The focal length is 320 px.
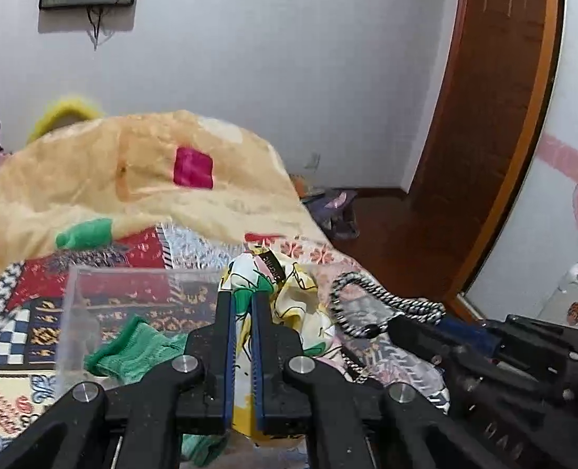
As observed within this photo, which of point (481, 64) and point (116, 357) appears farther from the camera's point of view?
point (481, 64)

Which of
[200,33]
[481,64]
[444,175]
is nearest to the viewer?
[200,33]

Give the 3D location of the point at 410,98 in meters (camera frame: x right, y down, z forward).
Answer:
(0.837, -0.885, 1.913)

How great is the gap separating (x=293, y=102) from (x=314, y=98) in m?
0.125

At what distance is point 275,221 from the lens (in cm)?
63.5

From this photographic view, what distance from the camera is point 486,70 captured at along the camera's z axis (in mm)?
1538

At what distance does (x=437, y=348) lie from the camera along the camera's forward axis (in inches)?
5.55

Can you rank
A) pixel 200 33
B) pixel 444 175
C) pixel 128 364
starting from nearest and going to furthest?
pixel 128 364 < pixel 200 33 < pixel 444 175

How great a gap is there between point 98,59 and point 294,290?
1.372 m

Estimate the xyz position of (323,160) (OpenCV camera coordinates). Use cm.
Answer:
(20.7, -43.2, 187.0)

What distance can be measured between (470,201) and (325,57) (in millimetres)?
1228

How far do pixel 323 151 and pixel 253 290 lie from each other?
1.790 meters

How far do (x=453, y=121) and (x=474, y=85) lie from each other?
0.296 meters

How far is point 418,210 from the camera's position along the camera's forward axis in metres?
2.222

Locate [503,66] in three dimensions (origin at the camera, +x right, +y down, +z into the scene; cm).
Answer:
(133.3, -96.2, 142.2)

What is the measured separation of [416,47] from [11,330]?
224.6 centimetres

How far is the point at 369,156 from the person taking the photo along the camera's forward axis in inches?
79.80

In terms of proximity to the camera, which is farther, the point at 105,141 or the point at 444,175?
the point at 444,175

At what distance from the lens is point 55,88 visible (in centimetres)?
97.5

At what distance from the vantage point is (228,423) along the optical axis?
67 mm

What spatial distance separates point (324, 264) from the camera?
543 mm

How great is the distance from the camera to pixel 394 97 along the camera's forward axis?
6.057 feet
